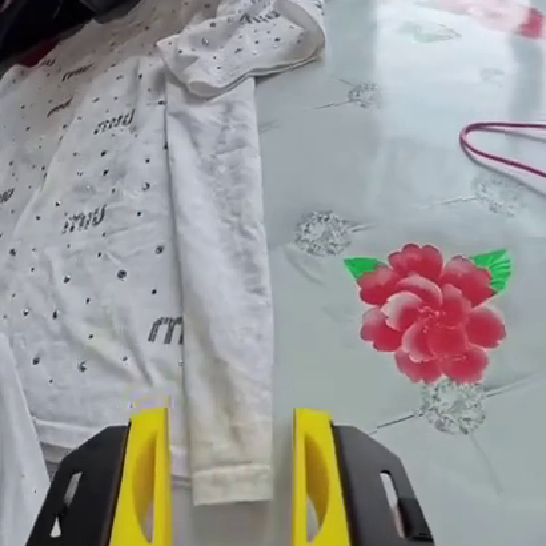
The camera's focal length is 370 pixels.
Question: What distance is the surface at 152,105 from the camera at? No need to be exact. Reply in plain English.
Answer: It's roughly 318 mm from the lens.

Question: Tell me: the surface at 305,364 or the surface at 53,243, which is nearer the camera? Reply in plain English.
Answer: The closer one is the surface at 305,364.

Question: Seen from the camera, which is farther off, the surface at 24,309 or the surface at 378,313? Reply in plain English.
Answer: The surface at 24,309 is further away.

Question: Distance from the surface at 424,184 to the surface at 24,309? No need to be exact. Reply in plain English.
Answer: It's about 265 mm.

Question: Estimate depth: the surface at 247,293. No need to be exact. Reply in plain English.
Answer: It's roughly 195 mm from the lens.

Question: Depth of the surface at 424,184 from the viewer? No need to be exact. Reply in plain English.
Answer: Around 210 mm.

